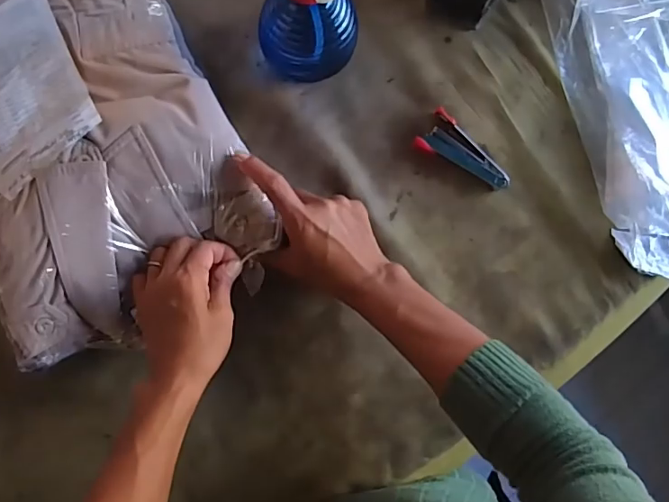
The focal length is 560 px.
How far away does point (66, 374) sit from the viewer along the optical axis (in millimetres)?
452

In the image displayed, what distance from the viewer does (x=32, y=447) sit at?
1.430 ft

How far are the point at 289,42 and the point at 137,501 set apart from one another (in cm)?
36.8

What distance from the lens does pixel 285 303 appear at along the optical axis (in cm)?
47.8

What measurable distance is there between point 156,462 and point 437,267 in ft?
0.934

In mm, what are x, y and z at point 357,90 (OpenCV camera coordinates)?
(22, -148, 499)

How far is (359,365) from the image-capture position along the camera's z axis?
471 mm

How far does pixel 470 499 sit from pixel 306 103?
0.385 metres

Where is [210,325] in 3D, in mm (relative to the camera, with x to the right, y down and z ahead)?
(-89, 54, 390)

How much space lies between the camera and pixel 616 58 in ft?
1.580

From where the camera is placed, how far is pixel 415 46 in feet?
1.659

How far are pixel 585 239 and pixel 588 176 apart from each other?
6.1 cm

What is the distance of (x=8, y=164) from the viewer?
381 mm

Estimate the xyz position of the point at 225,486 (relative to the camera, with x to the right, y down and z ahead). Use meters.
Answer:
(-0.091, 0.204, 0.443)

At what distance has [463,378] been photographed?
371 millimetres

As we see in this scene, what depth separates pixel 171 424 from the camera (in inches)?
13.84

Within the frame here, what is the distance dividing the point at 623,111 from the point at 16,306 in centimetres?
58.4
